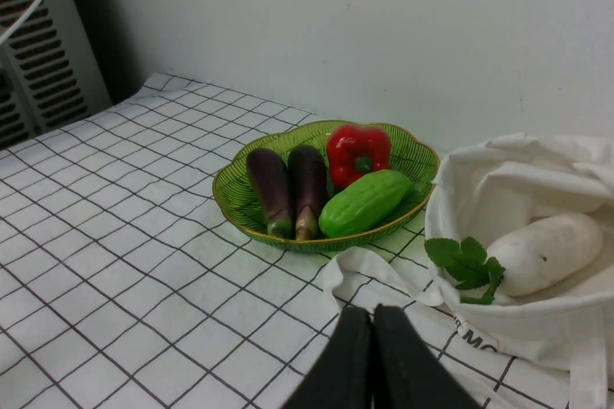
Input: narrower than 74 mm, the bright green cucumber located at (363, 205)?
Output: Yes
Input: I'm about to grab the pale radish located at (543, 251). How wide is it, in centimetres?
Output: ~5.0 cm
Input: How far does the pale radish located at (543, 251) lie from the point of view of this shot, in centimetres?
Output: ~41.7 cm
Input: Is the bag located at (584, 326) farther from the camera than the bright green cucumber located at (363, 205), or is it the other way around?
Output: The bright green cucumber
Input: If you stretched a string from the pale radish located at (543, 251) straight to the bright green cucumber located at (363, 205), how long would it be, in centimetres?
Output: ~16.3 cm
